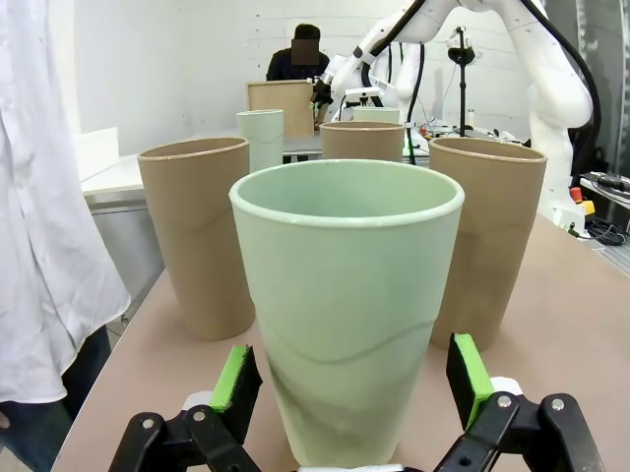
1. Q: distance between the point at <525, 331> and the point at <565, 14>? Report lengths in centimetres. Return JSON.
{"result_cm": 406.6}
2. Is the point at <126, 22> or the point at <525, 331> the nearer one? Return JSON.
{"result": "point at <525, 331>"}
3. depth from camera for the point at <129, 432>
Report lengths in centimetres. Return JSON.
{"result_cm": 8.2}
4. i need the depth for the point at <405, 239>
Report lengths in centimetres. Return JSON.
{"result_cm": 9.5}
